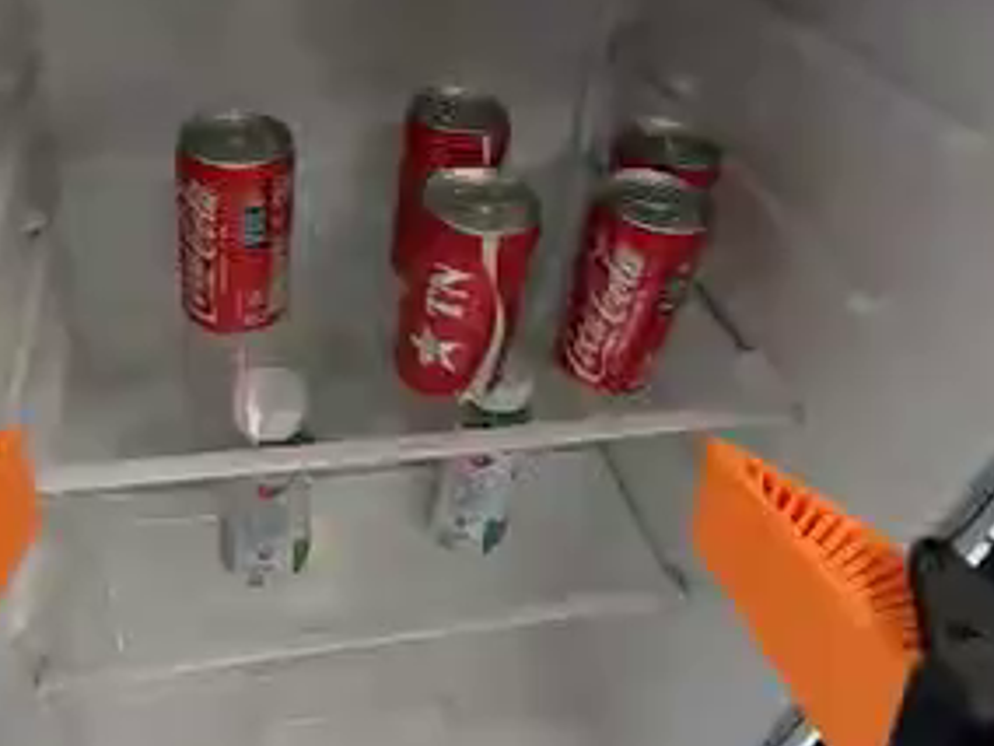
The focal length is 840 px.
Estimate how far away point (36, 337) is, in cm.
44.5
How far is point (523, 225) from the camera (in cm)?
36.4
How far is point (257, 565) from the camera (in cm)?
49.9
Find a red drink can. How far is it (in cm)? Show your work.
Position in the image: (649, 145)
Opposite edges: (613, 138), (722, 162)
Apparent size = √((722 - 613)² + (162 - 138)²) = 112 px
Physical size ≈ 5.6 cm
Distance from the camera = focal length · physical size / apparent size = 840 · 5.6 / 112 = 42.0 cm
